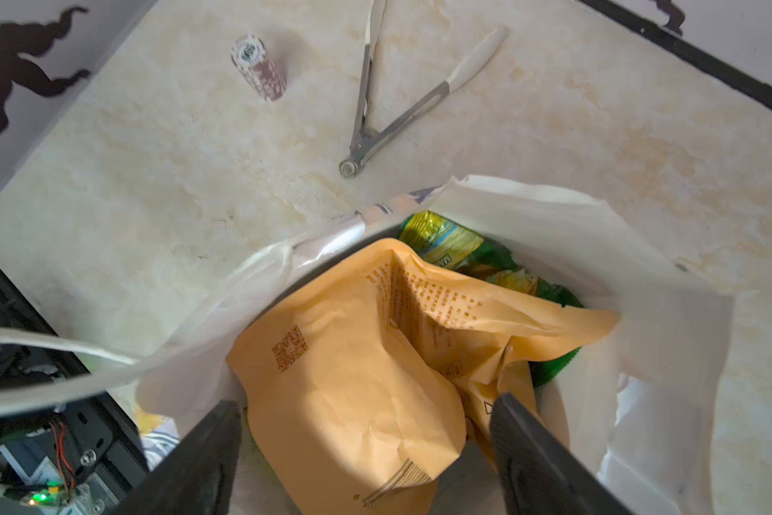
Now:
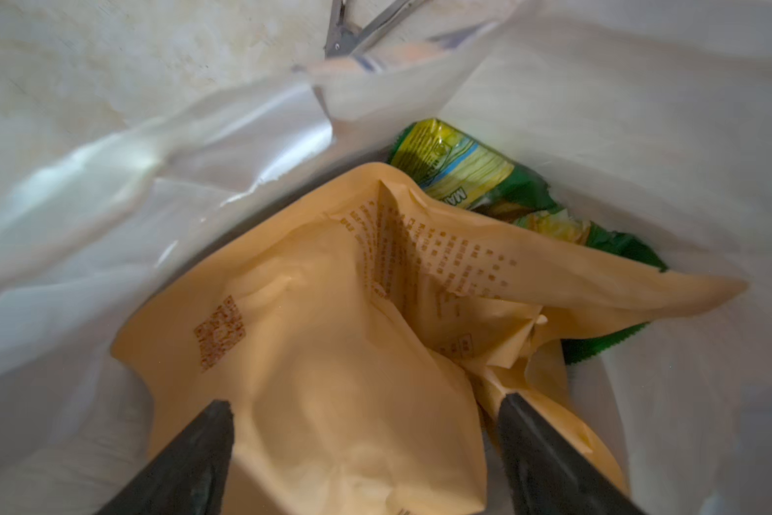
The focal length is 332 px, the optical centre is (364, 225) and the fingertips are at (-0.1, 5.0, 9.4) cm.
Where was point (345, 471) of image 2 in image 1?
[372, 429]
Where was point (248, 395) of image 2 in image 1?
[310, 385]
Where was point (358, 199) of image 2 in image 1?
[378, 262]
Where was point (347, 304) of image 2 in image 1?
[372, 330]
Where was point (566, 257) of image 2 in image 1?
[512, 300]
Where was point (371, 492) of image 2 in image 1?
[388, 442]
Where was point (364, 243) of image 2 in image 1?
[382, 291]
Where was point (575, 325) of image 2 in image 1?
[531, 350]
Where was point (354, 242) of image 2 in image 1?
[376, 290]
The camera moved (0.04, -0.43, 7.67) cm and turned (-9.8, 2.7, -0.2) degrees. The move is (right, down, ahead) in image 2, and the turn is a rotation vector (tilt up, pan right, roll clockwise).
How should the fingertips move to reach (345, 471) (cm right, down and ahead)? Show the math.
Same point in image 1: (372, 429)
Lens distortion: small
Corrected for the turn = (372, 429) rotated by (9.8, -2.7, 0.2) degrees = (356, 358)
Parallax in y = 358 − 471 = -113 px
Pixels from centre = 358 − 225 = 133 px
Depth = (focal length × move down − pixels from centre × move ahead) ÷ parallax = (332 × (-0.43) − 133 × 7.67) ÷ (-113) = (-142.76 − 1020.11) ÷ (-113) = -1162.87 ÷ (-113) = 10.3 cm
Right of the camera ≈ -0.6 cm
Down from the camera ≈ 7.2 cm
Offset = (right, down, depth) − fingertips = (-0.6, 7.2, 10.3) − (-0.1, 5.0, 9.4) = (-0.5, 2.2, 0.9) cm
Between the fingers? no
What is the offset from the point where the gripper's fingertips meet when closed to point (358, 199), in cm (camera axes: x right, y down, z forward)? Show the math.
Same point in image 1: (378, 262)
Lens distortion: small
Corrected for the turn = (378, 262) rotated by (9.8, -2.7, 0.2) degrees = (362, 205)
Parallax in y = 205 − 199 = 6 px, too small to triangulate
Estimated depth ≈ 13.2 cm
Right of the camera = (x − centre x) × depth ÷ focal length = (358 − 364) × 13.2 ÷ 332 = -0.2 cm
Down from the camera = (y − centre y) × depth ÷ focal length = (199 − 225) × 13.2 ÷ 332 = -1.0 cm
Offset = (right, down, depth) − fingertips = (-0.2, -1.0, 13.2) − (-0.1, 5.0, 9.4) = (-0.1, -6.0, 3.8) cm
Between the fingers? no
